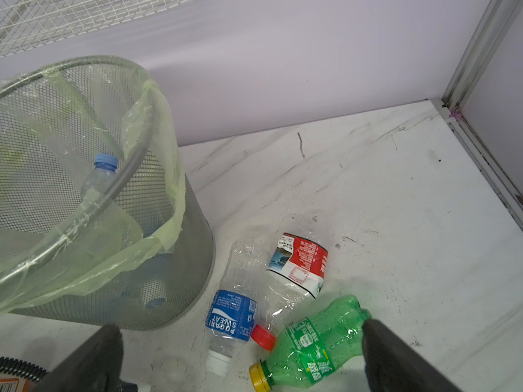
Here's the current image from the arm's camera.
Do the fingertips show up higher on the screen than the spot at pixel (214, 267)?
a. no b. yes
a.
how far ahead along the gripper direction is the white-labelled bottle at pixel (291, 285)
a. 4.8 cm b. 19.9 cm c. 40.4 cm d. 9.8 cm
b.
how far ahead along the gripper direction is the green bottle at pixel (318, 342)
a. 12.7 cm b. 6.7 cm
a.
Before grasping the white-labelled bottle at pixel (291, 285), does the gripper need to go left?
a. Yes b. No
b.
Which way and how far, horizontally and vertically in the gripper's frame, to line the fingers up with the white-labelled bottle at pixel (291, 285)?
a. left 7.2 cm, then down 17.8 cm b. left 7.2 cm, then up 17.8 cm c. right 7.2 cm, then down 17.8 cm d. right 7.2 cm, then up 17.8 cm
c.
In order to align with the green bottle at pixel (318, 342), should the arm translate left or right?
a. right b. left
a.
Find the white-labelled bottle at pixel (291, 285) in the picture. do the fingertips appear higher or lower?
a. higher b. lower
b.
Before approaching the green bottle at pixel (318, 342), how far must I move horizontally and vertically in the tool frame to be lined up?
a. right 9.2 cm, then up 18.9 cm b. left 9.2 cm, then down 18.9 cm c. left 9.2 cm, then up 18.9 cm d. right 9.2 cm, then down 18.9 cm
d.
